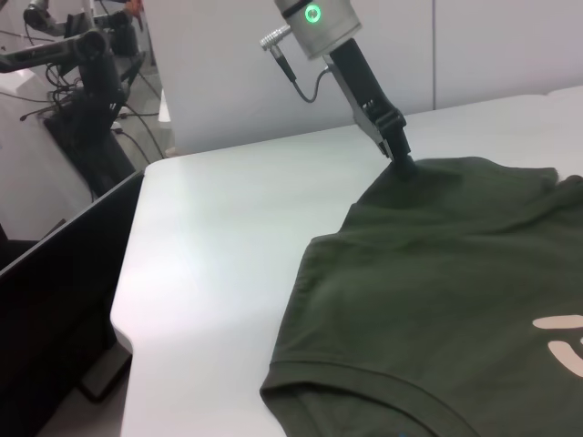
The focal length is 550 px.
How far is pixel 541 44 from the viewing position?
2.640ft

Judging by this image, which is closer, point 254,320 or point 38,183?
point 254,320

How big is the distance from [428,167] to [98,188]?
1.312 meters

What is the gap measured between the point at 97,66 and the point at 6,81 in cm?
34.5

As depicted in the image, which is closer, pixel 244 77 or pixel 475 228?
pixel 475 228

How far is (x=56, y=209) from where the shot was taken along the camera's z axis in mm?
1697

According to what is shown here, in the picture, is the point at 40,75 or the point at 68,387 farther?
the point at 40,75

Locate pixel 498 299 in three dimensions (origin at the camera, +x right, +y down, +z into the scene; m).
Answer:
(0.150, 0.058, 0.412)

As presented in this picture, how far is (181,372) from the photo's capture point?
0.392 m

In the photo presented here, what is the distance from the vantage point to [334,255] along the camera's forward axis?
48.9 centimetres

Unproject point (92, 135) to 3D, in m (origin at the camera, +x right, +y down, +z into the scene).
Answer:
(-0.592, -0.248, 1.608)

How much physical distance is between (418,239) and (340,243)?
0.070 m

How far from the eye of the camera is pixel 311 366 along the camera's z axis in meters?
0.368

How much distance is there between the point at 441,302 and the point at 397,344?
0.188 feet

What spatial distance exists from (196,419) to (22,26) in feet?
5.792

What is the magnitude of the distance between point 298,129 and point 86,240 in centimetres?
34.5

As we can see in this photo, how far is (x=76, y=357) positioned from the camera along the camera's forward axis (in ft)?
2.224

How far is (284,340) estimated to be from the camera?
396 millimetres

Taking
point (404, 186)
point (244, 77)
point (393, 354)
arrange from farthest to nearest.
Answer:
1. point (244, 77)
2. point (404, 186)
3. point (393, 354)

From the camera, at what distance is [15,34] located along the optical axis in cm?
169.8

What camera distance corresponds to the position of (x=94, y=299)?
68.8 centimetres

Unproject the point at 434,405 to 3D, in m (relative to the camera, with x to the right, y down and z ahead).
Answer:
(0.083, 0.111, 0.335)

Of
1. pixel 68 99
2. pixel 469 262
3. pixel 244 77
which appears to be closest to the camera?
pixel 469 262
